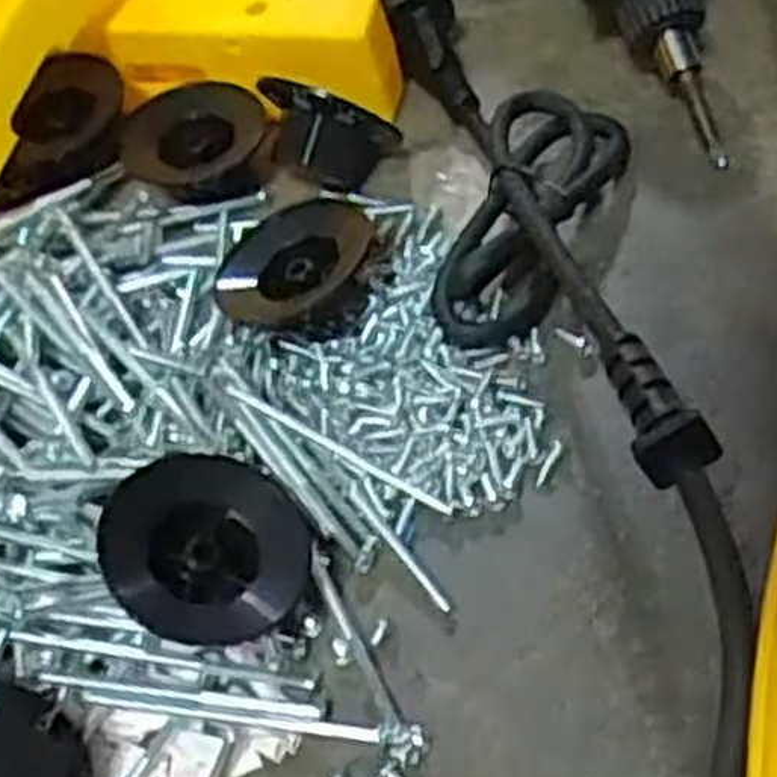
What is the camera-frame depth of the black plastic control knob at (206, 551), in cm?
27.7
